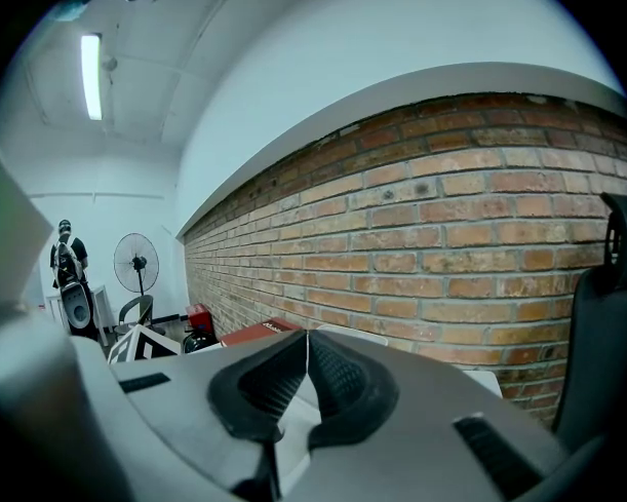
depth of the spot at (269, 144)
429 millimeters
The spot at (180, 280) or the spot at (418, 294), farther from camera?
the spot at (180, 280)
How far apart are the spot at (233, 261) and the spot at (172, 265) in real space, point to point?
2014 millimeters
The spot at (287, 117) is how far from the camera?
367 millimeters
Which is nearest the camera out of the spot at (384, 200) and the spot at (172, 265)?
the spot at (384, 200)
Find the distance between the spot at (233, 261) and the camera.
874 millimeters
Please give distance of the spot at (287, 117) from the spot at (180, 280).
2741 millimeters
